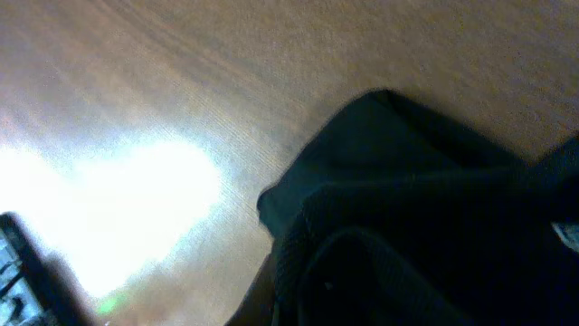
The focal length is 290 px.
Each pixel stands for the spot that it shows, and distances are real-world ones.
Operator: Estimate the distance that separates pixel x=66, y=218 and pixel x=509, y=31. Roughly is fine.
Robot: 47 cm
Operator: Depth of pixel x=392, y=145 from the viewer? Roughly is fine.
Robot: 19 cm
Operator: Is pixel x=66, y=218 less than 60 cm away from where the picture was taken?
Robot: yes
